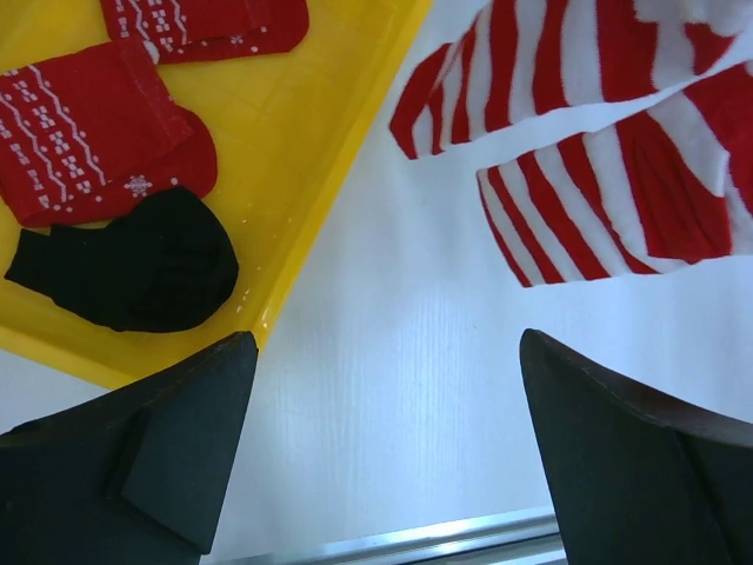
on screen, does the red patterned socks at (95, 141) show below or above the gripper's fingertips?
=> above
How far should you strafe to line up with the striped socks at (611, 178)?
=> 10.9 centimetres to the right
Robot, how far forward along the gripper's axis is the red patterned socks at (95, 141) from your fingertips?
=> ~18.1 centimetres
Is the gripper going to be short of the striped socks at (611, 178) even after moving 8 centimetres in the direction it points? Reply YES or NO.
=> YES
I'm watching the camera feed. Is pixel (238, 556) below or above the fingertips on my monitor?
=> below
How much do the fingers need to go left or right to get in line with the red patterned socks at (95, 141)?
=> 19.2 centimetres to the left
